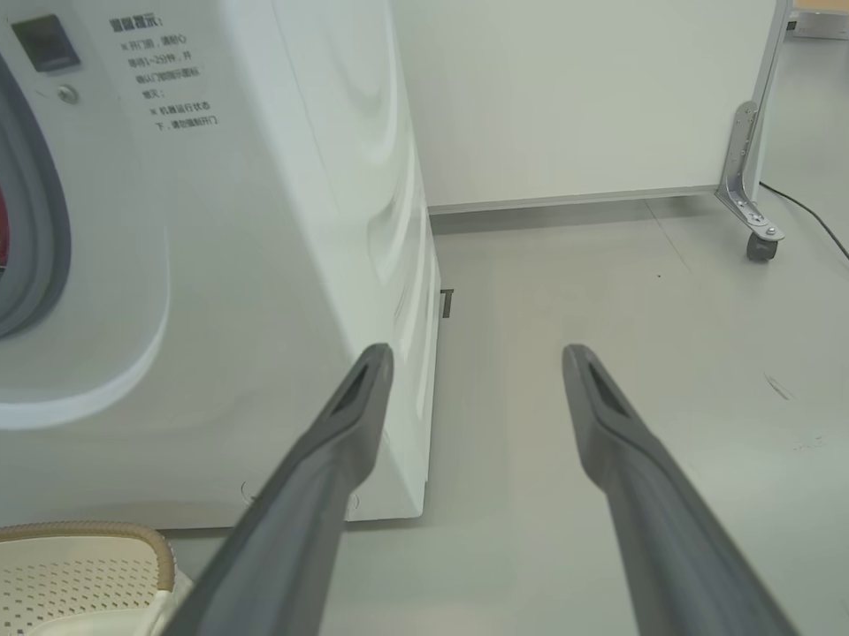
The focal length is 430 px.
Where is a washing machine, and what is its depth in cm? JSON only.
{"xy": [164, 239], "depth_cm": 23.4}
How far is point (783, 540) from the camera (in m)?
0.409
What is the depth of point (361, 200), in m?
0.331
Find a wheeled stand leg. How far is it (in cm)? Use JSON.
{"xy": [765, 237], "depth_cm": 71.4}
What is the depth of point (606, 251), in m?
0.835
